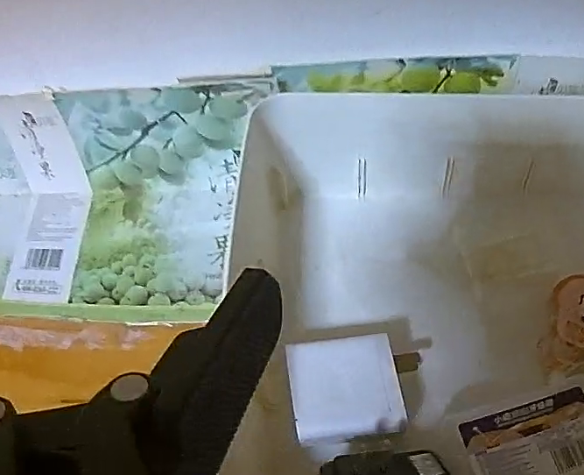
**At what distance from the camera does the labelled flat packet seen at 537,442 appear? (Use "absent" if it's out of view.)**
22.7 centimeters

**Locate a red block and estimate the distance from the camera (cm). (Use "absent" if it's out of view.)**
absent

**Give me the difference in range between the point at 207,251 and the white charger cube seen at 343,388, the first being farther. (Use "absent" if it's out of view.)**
9.6 centimeters

